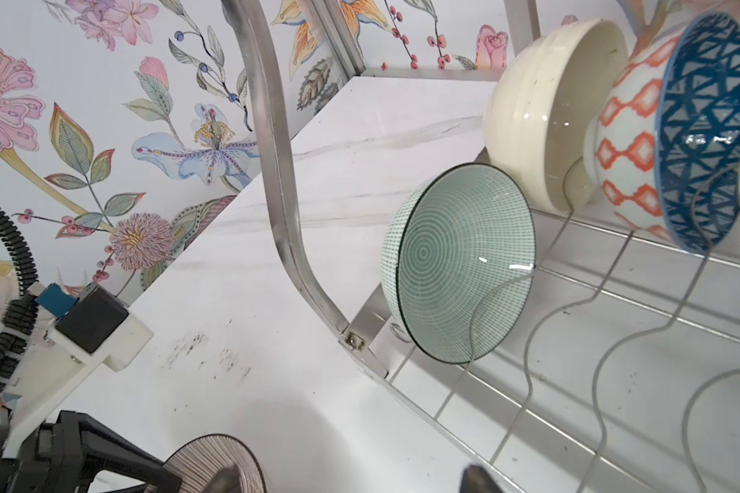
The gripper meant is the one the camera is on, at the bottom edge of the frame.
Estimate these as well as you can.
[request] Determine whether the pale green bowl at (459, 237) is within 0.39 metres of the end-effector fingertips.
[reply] Yes
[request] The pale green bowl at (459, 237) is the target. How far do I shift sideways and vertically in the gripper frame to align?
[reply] 0.078 metres to the right; 0.021 metres down
